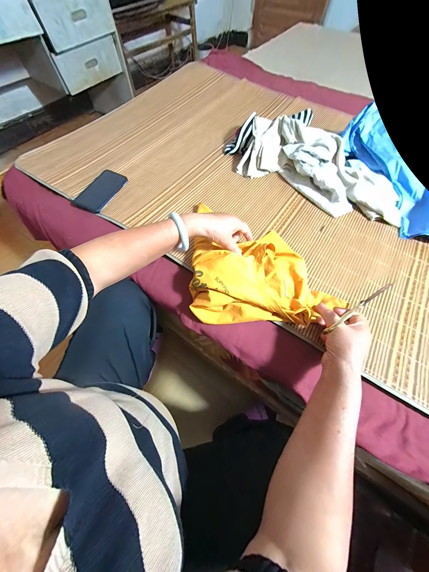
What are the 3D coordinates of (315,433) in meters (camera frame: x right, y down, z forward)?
(0.135, 0.196, 0.261)

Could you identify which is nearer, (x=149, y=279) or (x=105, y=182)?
(x=149, y=279)

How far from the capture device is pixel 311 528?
20.5cm

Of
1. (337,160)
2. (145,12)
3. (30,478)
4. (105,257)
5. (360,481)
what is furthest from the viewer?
(145,12)

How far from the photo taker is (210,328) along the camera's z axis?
41.6 cm

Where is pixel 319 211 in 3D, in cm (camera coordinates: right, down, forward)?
(30.2, -21.6, 56.5)

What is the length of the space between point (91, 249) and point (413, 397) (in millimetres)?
609

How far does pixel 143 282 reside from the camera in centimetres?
46.2

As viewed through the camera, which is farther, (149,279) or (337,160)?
(337,160)

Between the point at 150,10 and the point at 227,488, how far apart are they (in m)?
2.302

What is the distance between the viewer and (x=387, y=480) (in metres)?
0.447

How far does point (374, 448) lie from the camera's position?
1.083 feet

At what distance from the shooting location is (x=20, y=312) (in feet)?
0.718

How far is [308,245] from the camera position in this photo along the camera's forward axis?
20.33 inches

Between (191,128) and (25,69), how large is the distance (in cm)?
116.8

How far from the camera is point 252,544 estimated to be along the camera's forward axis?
226mm

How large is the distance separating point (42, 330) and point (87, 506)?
0.626 ft

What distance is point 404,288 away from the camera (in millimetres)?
464

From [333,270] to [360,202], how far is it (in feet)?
0.804

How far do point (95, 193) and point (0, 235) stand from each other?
1183mm

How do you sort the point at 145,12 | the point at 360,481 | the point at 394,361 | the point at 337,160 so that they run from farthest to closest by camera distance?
1. the point at 145,12
2. the point at 337,160
3. the point at 360,481
4. the point at 394,361

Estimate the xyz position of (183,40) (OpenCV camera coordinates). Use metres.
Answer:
(-0.265, -2.097, 1.673)

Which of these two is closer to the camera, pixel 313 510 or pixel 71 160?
pixel 313 510
